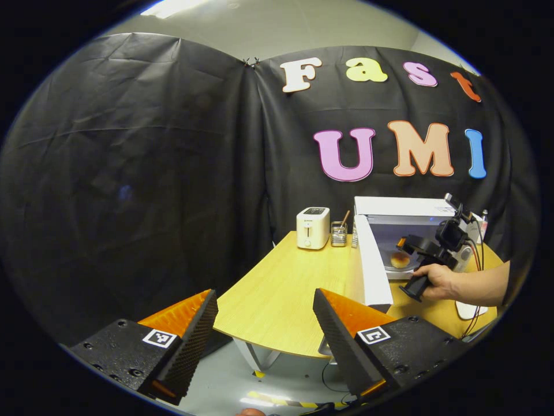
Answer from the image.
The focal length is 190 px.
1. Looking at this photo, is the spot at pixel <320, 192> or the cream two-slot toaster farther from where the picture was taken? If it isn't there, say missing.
The spot at pixel <320, 192>.
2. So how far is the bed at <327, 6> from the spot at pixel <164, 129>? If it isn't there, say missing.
missing
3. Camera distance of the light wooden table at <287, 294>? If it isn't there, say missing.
18.0 inches.
